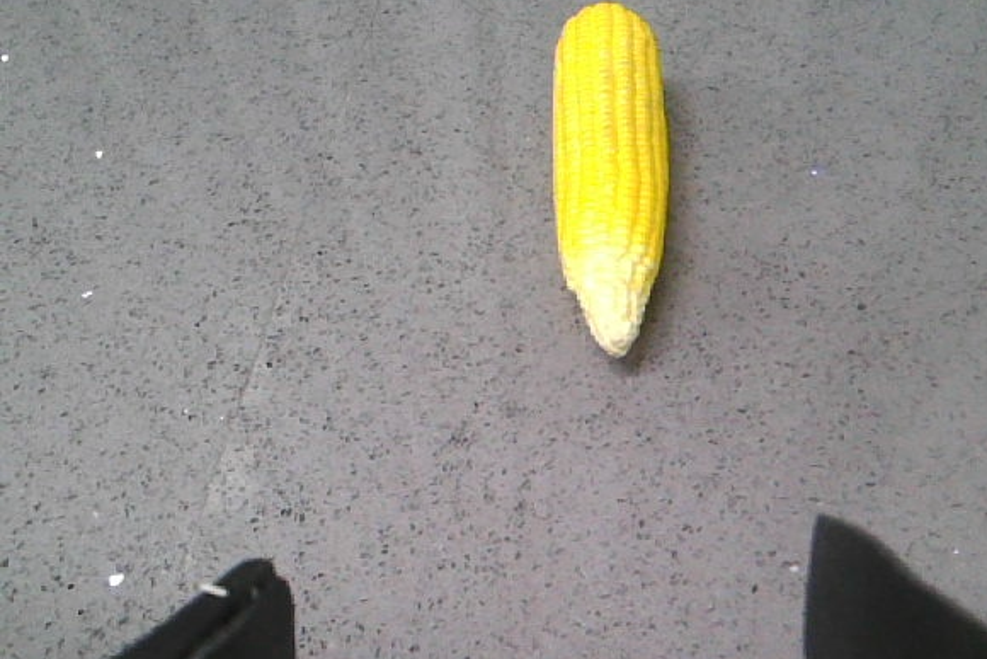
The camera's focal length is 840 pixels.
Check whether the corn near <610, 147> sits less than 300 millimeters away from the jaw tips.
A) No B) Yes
B)
